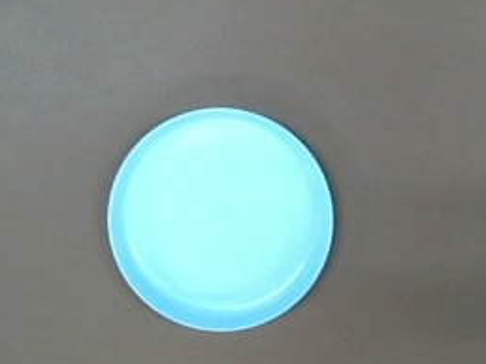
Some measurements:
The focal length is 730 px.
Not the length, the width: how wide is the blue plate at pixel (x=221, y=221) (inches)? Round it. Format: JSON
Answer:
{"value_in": 7}
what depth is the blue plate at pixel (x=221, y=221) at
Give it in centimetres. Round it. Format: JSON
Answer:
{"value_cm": 62}
